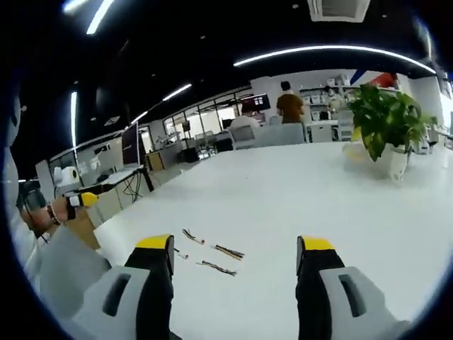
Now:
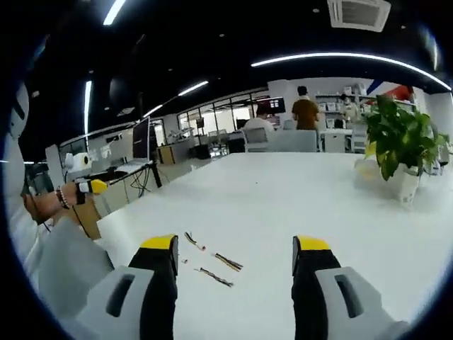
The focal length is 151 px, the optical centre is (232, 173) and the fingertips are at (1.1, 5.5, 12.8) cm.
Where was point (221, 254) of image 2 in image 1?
[221, 245]
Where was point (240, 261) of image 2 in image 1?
[240, 250]
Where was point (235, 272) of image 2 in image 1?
[237, 261]
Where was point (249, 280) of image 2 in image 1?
[252, 268]
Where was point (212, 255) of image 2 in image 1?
[212, 247]
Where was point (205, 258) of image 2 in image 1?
[205, 251]
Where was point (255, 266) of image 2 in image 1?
[257, 254]
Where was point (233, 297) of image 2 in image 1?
[236, 286]
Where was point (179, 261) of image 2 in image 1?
[176, 259]
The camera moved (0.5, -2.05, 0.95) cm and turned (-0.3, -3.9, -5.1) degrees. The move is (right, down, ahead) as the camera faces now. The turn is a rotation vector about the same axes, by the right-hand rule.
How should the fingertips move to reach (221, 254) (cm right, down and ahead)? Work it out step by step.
Match in image 1: (221, 245)
Lens distortion: too large to triangulate
Estimated depth ~ 29.2 cm
Right of the camera ~ -2.3 cm
Down from the camera ~ 17.7 cm
From the fingertips = (right, down, depth) - fingertips = (-2.3, 17.7, 29.2) - (1.1, 5.5, 12.8) = (-3.4, 12.2, 16.4) cm
Between the fingers? no
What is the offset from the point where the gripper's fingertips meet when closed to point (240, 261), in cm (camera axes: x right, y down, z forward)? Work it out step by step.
Match in image 1: (240, 250)
Lens distortion: too large to triangulate
Estimated depth ~ 26.8 cm
Right of the camera ~ 1.6 cm
Down from the camera ~ 17.8 cm
From the fingertips = (right, down, depth) - fingertips = (1.6, 17.8, 26.8) - (1.1, 5.5, 12.8) = (0.5, 12.3, 14.0) cm
Between the fingers? no
